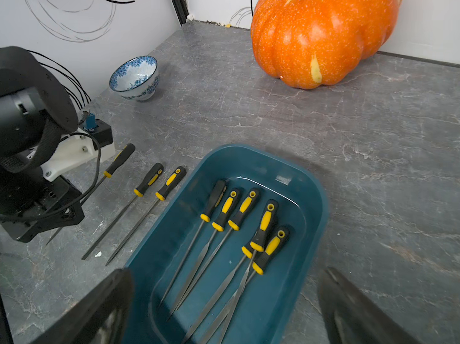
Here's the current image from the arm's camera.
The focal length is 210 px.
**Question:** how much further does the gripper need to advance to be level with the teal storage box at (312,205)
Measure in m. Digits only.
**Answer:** 0.144

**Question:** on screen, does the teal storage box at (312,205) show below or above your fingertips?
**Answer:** above

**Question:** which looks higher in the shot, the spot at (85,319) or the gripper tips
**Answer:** the gripper tips

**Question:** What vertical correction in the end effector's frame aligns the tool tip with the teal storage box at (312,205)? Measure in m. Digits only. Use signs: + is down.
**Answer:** 0.075

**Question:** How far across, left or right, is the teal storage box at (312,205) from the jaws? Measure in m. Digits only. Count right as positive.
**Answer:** 0.104

